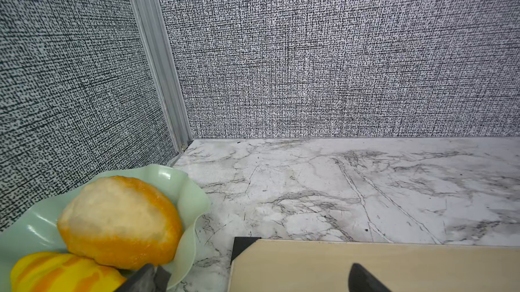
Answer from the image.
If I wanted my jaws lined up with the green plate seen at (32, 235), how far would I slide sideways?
24.8cm left
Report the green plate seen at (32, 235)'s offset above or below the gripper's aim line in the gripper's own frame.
8.4cm down
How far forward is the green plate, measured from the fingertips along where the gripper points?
10.2cm
